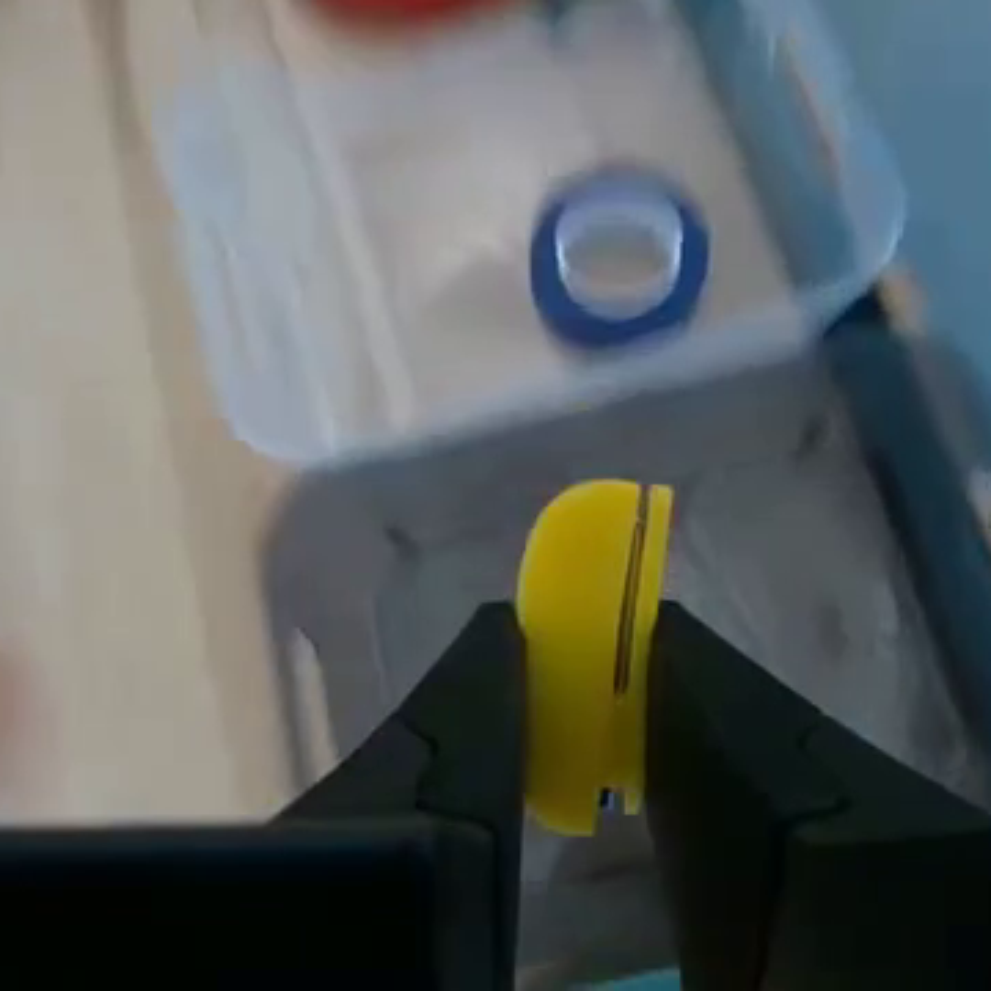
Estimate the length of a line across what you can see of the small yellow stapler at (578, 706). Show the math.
Actual span: about 4.1 cm
Edge pixels: (565, 835), (602, 479)
Span in the image = sqrt((602 - 565)^2 + (835 - 479)^2) = 358 px
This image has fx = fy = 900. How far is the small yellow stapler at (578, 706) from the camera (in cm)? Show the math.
Distance from the camera = focal length * actual span / span in the image = 900 * 4.1 / 358 = 10.3 cm
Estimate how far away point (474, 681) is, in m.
0.082
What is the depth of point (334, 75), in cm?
36.7
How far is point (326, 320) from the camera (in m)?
0.342
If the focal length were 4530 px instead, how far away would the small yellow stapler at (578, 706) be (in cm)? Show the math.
Distance from the camera = focal length * actual span / span in the image = 4530 * 4.1 / 358 = 51.9 cm
